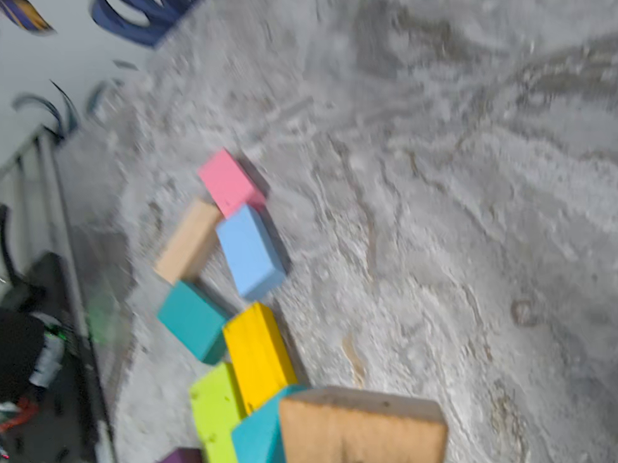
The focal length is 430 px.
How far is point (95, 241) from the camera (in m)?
0.370
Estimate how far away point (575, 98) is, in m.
0.231
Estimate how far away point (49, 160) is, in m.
0.455
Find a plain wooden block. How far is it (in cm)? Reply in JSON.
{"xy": [365, 444], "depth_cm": 7.9}
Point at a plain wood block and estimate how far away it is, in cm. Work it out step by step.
Position in the image: (192, 244)
Edge pixels: (170, 282), (213, 205)
Apparent size = √((213 - 170)² + (282 - 205)²) = 88 px
True size ≈ 5.8 cm
Distance from the camera = focal length · true size / apparent size = 430 · 5.8 / 88 = 28.3 cm
